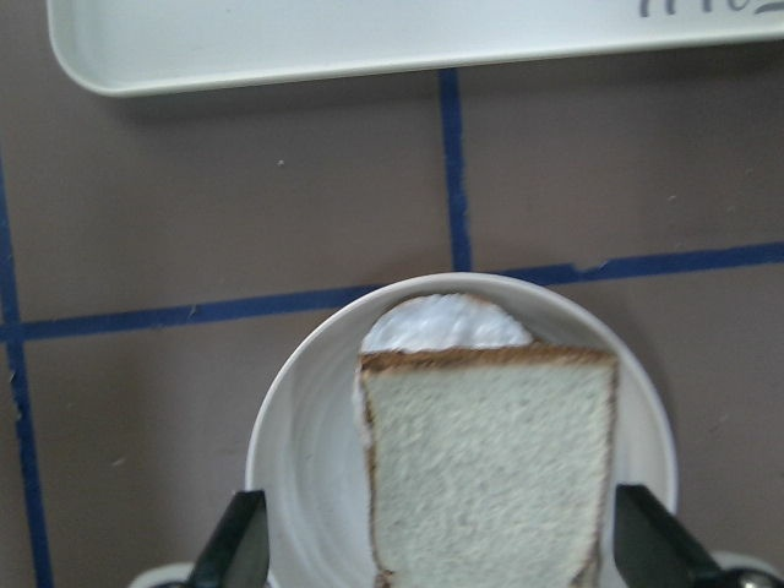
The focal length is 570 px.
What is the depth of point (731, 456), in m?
0.28
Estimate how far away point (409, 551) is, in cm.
25.8
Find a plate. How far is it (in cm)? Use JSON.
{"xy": [306, 458], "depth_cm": 28.5}
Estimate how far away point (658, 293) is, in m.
0.28
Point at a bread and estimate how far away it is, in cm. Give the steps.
Position in the image: (488, 447)
Edge pixels: (368, 466), (610, 466)
Span in the image = 610 − 368 = 242 px
Physical span ≈ 10.6 cm
Distance = focal length × physical span ÷ span in the image = 570 × 10.6 ÷ 242 = 25.0 cm
